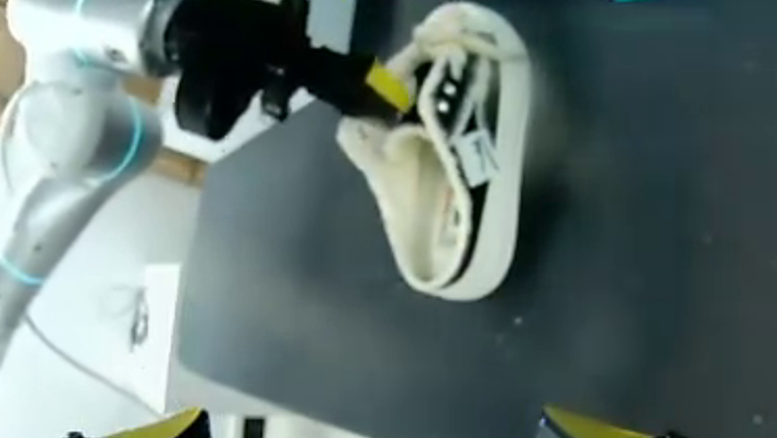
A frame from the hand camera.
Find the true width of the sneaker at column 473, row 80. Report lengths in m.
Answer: 0.138 m.
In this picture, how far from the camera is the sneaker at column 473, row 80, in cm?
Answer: 29.5 cm.
